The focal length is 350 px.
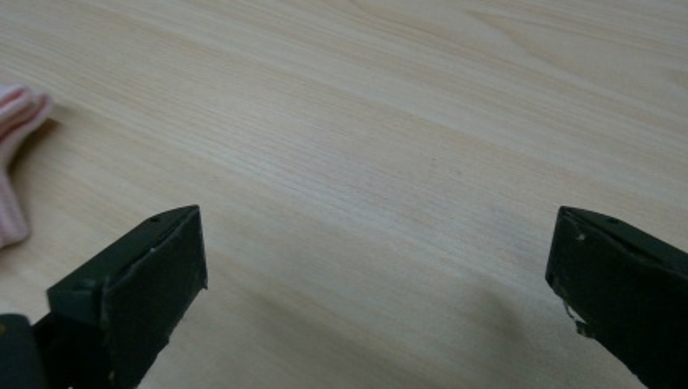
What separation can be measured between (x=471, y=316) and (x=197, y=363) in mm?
83

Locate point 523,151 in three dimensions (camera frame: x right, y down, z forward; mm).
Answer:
(68, -16, 133)

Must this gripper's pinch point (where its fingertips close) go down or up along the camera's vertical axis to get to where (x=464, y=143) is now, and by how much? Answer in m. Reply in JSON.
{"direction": "up", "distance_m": 0.026}

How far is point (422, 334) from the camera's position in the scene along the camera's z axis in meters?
0.105

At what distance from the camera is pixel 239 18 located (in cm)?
17.3

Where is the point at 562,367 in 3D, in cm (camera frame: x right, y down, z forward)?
(6.3, 5.0, 10.0)

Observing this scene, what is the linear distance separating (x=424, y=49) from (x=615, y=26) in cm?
8.9

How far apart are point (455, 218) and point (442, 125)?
40 millimetres

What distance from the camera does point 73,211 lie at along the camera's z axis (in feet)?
0.420

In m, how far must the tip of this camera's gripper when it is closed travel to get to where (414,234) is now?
0.018

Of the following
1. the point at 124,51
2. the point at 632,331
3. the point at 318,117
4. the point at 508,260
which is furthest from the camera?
the point at 124,51

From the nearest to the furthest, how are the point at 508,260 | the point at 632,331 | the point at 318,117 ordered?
the point at 632,331 → the point at 508,260 → the point at 318,117

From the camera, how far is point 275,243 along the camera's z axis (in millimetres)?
120

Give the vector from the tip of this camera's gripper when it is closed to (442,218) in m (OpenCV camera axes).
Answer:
(0.025, 0.002, 0.009)

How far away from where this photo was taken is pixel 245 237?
4.77 inches

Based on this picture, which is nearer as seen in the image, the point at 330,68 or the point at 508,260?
the point at 508,260

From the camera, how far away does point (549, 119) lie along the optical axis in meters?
0.139

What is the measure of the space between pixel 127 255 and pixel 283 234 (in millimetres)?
61

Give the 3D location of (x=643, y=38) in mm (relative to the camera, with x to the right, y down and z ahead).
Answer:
(134, -70, 157)

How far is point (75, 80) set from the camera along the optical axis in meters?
0.158

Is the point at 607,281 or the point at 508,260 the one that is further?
the point at 508,260

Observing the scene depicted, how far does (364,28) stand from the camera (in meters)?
0.166

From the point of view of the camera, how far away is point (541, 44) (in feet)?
0.516

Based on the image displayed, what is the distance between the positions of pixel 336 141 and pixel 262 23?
80mm

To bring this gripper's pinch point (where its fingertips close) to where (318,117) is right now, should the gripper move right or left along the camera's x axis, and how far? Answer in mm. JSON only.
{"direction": "left", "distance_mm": 19}

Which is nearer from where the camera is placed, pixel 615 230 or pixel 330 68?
pixel 615 230
